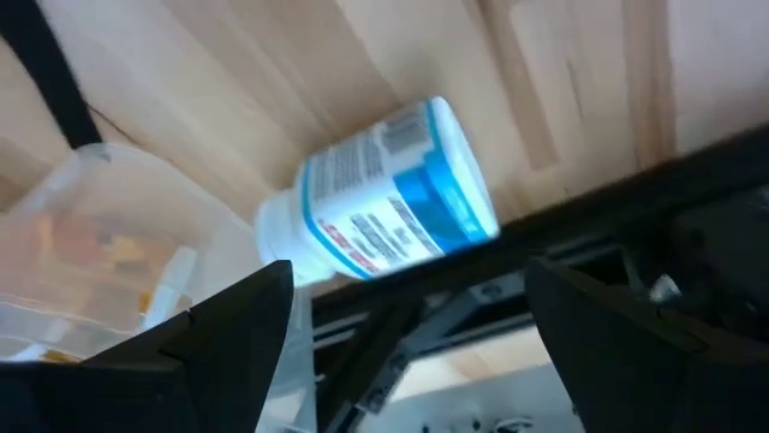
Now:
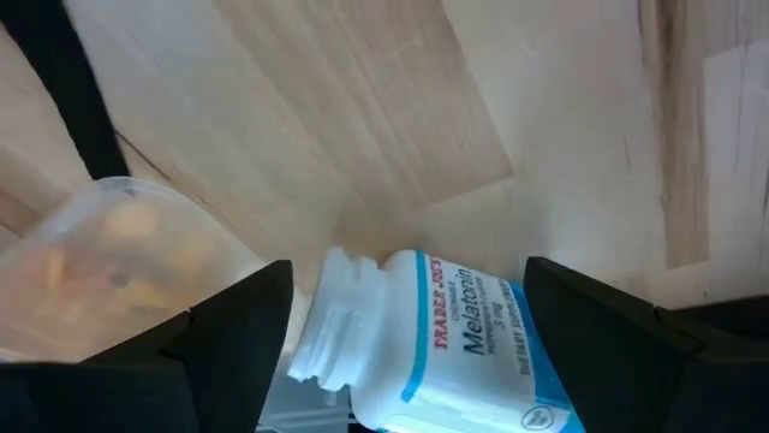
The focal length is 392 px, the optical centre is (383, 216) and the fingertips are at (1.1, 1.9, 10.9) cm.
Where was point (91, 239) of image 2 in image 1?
[75, 205]
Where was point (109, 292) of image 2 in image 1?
[97, 251]
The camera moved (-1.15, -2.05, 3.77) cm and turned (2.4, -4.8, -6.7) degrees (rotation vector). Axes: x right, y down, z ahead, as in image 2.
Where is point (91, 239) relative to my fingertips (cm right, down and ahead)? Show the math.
Same point in image 1: (75, 205)
Lens distortion: small
With the camera's turn undone = (75, 205) rotated by (-2.4, 4.8, 6.7) degrees = (128, 190)
Disparity in y = 190 − 239 = -49 px
Pixels from centre = 190 − 216 = -26 px
Depth = (focal length × move down − pixels from centre × move ahead) ÷ disparity = (392 × (-2.05) − (-26) × 3.77) ÷ (-49) = (-803.6 − (-98.02)) ÷ (-49) = -705.58 ÷ (-49) = 14.4 cm
Right of the camera ≈ -10.9 cm
Down from the camera ≈ 0.9 cm
From the fingertips = (right, down, depth) − fingertips = (-10.9, 0.9, 14.4) − (1.1, 1.9, 10.9) = (-12.0, -1.0, 3.5) cm
Between the fingers? no
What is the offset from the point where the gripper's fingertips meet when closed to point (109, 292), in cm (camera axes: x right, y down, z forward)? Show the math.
Same point in image 1: (97, 251)
Lens distortion: small
With the camera's turn undone = (97, 251) rotated by (-2.4, 4.8, 6.7) degrees = (141, 235)
Disparity in y = 235 − 292 = -57 px
Pixels from centre = 235 − 216 = 19 px
Depth = (focal length × move down − pixels from centre × move ahead) ÷ disparity = (392 × (-2.05) − 19 × 3.77) ÷ (-57) = (-803.6 − 71.63) ÷ (-57) = -875.23 ÷ (-57) = 15.4 cm
Right of the camera = (x − centre x) × depth ÷ focal length = (109 − 383) × 15.4 ÷ 392 = -10.8 cm
Down from the camera = (y − centre y) × depth ÷ focal length = (292 − 216) × 15.4 ÷ 392 = 3.0 cm
From the fingertips = (right, down, depth) − fingertips = (-10.8, 3.0, 15.4) − (1.1, 1.9, 10.9) = (-11.9, 1.1, 4.5) cm
Between the fingers? no
